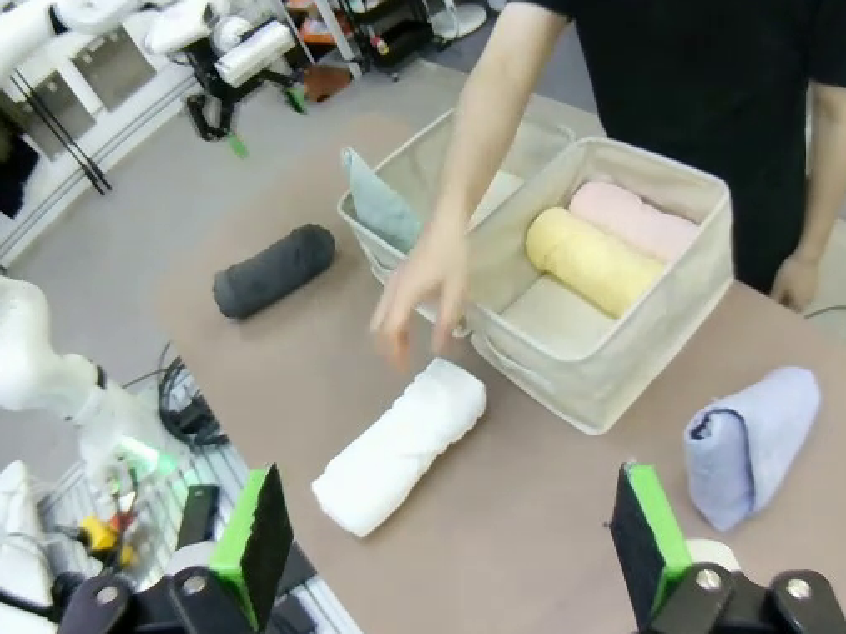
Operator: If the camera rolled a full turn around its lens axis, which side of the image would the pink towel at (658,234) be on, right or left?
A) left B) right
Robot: B)
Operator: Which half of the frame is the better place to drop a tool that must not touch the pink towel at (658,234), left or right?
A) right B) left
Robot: B)
